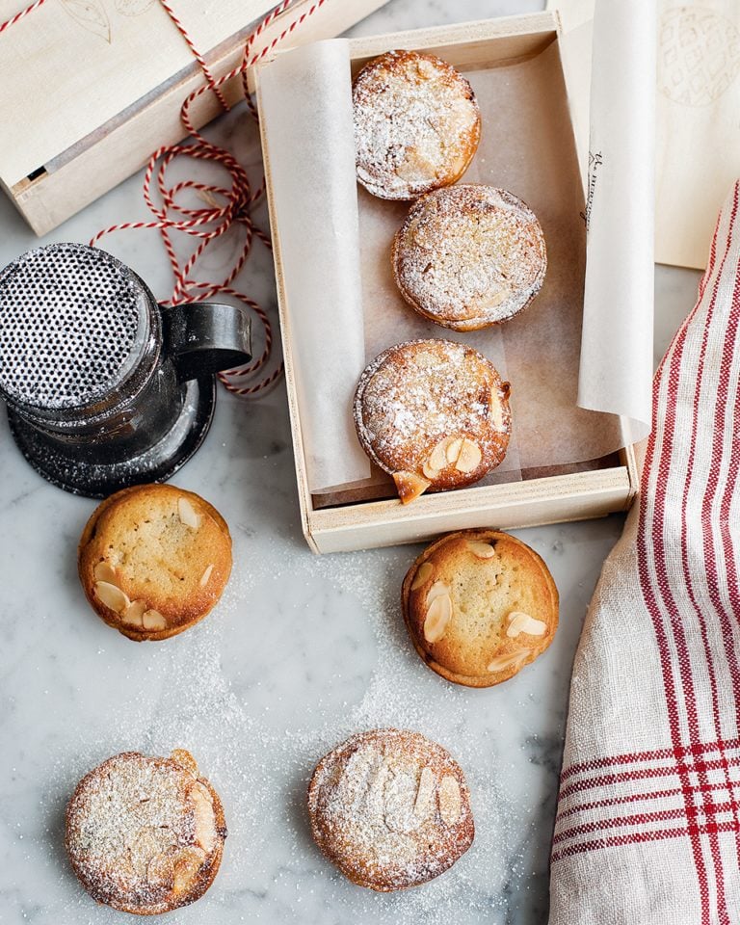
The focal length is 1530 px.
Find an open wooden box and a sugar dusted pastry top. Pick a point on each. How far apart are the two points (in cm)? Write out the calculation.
Open wooden box: at (488, 498), depth: about 63.7 cm
Sugar dusted pastry top: at (391, 808), depth: about 65.8 cm
Offset in the image plane: about 13.9 cm
Depth offset = 65.8 - 63.7 = 2.1 cm
Distance = sqrt(offset in the image plane^2 + depth offset^2) = sqrt(13.9^2 + 2.1^2) = 14.1 cm
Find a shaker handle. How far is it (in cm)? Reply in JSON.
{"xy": [206, 337], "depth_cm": 61.4}
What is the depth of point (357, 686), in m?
0.697
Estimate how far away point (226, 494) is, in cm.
71.3
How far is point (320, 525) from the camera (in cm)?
64.1
